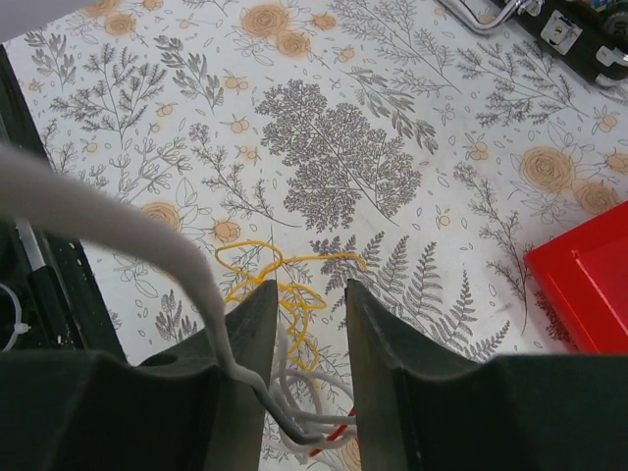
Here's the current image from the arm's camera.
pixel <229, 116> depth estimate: 32.5 centimeters.
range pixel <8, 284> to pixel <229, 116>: 20.7 centimeters.
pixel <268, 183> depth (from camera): 30.0 centimeters.
